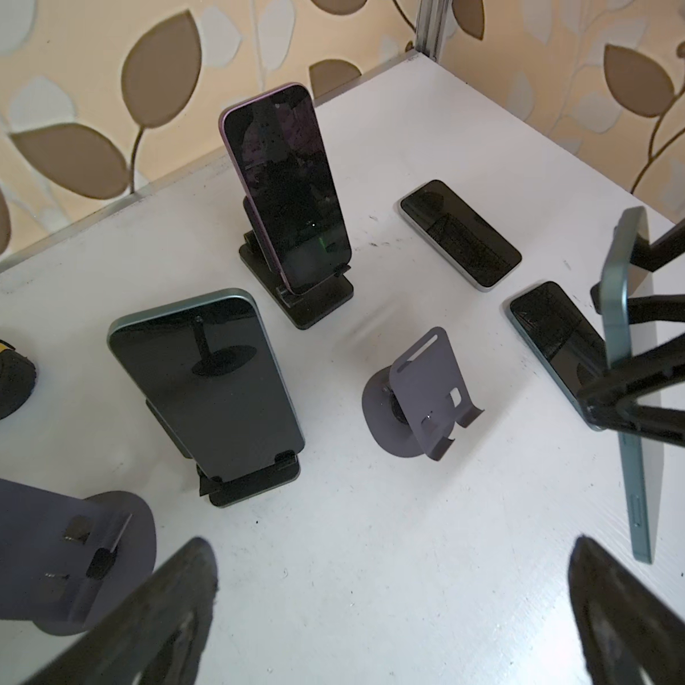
> If the hand keeps moving straight where it points, how far until the fingertips are level with the black stand at [43, 557]? [cm] Digits only.
8.3
> What's the forward offset of the grey round-based phone stand at [416, 401] from the fingertips along the tool axis? [cm] Digits only.
17.1
> Where does the grey round-based phone stand at [416, 401] sit laterally compared with the fingertips? [cm]
right by 1.9
> How far am I from the purple phone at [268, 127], measured at the fingertips? [cm] Digits only.
27.4
> How much left-right adjustment before the fingers are lined up with the black stand at [43, 557]? [cm]
left by 19.8
